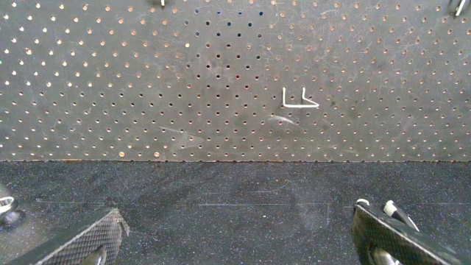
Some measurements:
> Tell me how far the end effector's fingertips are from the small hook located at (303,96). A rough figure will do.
~27 cm
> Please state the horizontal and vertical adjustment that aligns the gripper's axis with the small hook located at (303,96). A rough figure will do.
8 cm to the right / 3 cm down
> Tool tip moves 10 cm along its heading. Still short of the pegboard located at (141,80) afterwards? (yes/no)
yes
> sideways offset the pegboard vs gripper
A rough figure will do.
13 cm to the left
